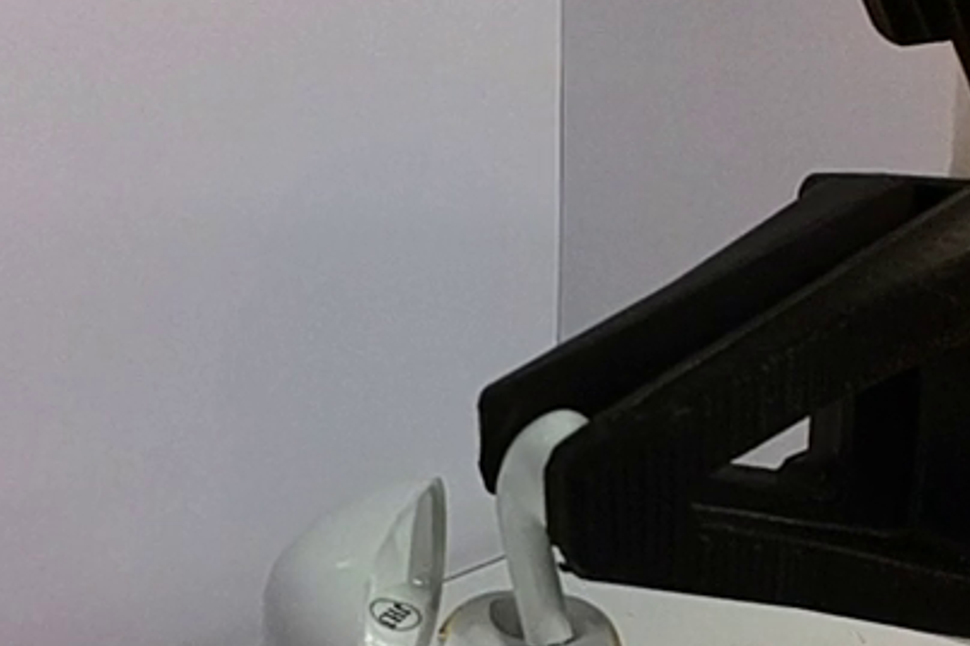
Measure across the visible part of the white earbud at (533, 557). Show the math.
Physical size ≈ 2.8 cm
Opposite edges: (529, 644), (542, 416)
Apparent size = √((542 − 529)² + (644 − 416)²) = 228 px
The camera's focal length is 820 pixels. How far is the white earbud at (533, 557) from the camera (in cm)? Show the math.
Depth = focal length × physical size / apparent size = 820 × 2.8 / 228 = 10.1 cm
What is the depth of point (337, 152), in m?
0.738
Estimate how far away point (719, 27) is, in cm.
83.7
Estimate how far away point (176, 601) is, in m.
0.667
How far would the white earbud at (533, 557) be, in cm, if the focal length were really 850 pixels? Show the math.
Depth = focal length × physical size / apparent size = 850 × 2.8 / 228 = 10.4 cm
